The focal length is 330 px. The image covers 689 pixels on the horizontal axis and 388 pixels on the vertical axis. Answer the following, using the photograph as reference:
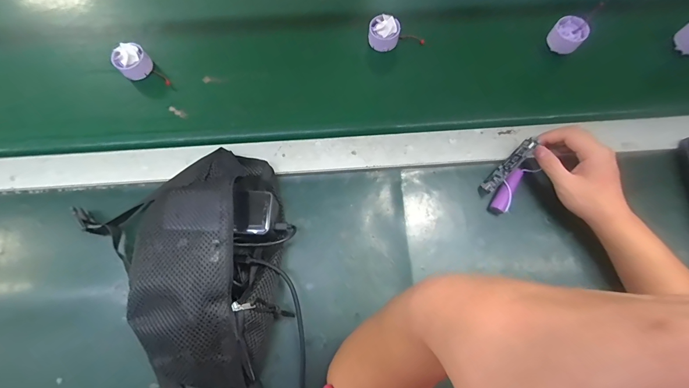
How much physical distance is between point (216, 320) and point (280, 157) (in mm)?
224

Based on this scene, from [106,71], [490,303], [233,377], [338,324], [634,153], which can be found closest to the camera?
[490,303]

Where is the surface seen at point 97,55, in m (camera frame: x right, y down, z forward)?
(-0.393, -0.220, 0.525)

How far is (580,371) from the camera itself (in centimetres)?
9.9

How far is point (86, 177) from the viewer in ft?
1.501

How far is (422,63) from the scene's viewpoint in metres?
0.516

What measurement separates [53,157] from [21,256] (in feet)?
0.448

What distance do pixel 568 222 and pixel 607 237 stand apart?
0.048 metres

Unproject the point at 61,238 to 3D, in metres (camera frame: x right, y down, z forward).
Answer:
(-0.371, 0.058, 0.434)

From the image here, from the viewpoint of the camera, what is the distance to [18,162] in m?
0.456

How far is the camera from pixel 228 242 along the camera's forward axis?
0.359 metres

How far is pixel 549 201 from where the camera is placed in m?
0.445

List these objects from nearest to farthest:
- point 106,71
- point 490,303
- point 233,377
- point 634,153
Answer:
point 490,303 < point 233,377 < point 634,153 < point 106,71

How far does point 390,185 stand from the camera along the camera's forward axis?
0.457 metres

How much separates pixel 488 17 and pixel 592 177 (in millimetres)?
303

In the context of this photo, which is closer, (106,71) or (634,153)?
(634,153)

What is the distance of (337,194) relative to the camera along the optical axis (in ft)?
1.492

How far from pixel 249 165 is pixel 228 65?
0.581 feet

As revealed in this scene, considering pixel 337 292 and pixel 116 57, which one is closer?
pixel 337 292

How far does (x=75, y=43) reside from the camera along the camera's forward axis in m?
0.534

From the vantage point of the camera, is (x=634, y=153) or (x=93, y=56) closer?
(x=634, y=153)

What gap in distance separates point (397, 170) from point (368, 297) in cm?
17.5

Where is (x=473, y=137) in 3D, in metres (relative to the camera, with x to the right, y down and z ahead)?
(0.181, -0.079, 0.464)
